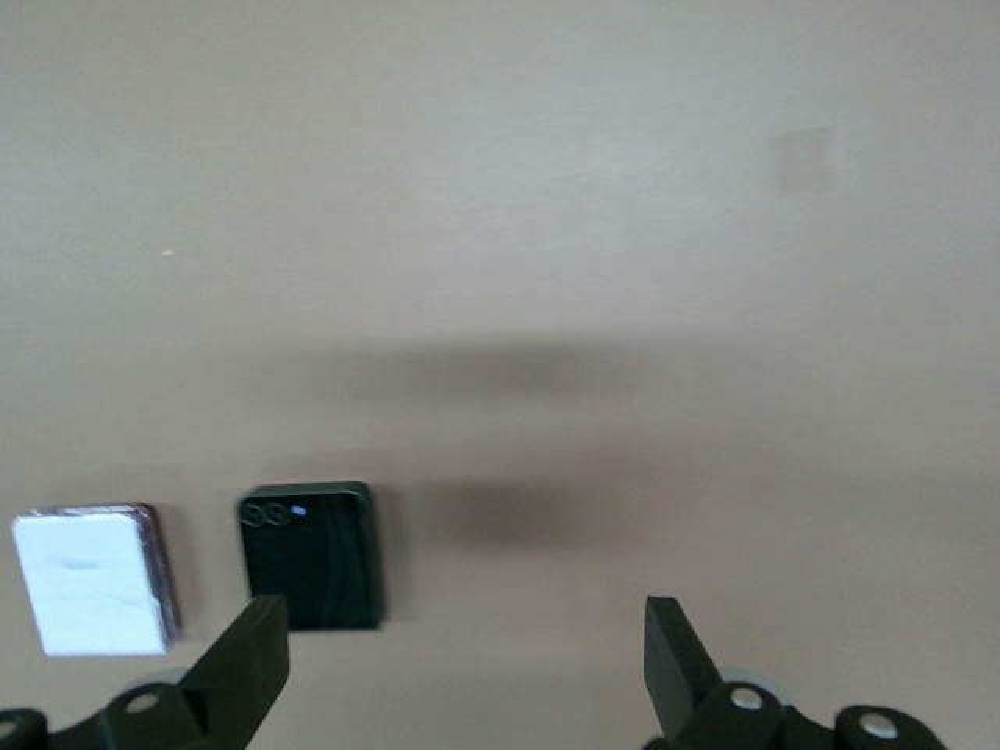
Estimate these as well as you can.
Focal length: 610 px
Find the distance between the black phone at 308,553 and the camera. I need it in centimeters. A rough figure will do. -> 33 centimeters
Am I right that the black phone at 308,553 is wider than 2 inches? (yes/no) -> yes
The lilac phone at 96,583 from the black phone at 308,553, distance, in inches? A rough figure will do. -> 5 inches
